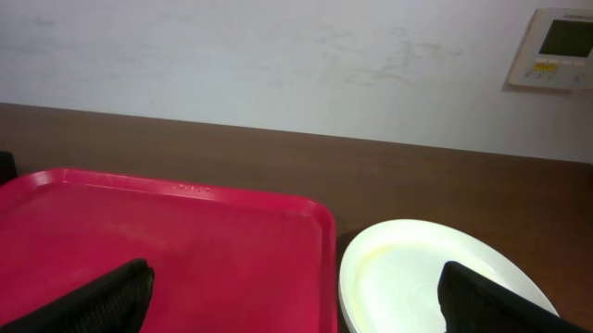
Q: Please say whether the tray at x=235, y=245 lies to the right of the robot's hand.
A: No.
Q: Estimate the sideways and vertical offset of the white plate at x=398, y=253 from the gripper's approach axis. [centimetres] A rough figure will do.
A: Right 11 centimetres and down 15 centimetres.
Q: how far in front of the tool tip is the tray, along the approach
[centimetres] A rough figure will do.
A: ~19 centimetres.
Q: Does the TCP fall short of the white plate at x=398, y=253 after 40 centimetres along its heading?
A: No.
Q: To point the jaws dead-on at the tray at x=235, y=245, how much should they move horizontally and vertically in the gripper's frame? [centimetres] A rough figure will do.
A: Left 7 centimetres and down 15 centimetres.
